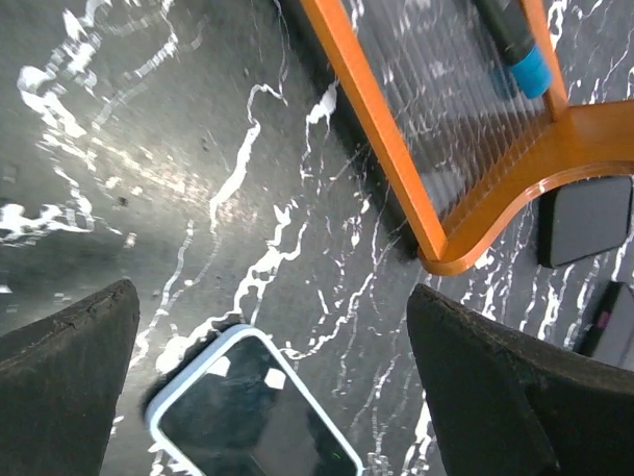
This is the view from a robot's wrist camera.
* **lens-to-point x=500, y=225 distance:** 12.1 inches
* **farther-by point x=488, y=120 vs point x=534, y=367:** 10.4 inches
* **point x=616, y=220/point x=419, y=456 closer to camera:** Point x=419, y=456
* **camera distance difference point x=153, y=422 vs point x=566, y=382:** 5.5 inches
